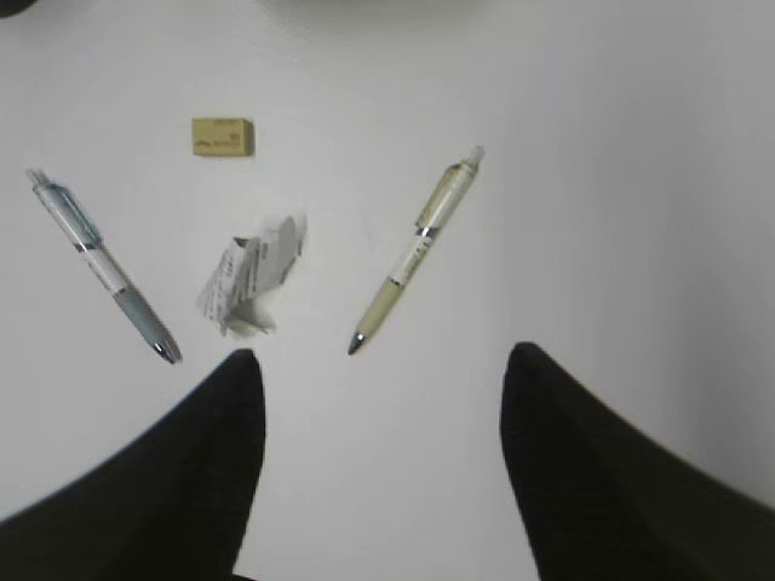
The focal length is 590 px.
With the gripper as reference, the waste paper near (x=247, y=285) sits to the left.
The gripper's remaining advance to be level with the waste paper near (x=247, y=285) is 21.4cm.
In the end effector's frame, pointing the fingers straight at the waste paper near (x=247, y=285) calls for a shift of 7.6cm to the left and 7.8cm down.
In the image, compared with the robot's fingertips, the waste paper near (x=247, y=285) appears higher.
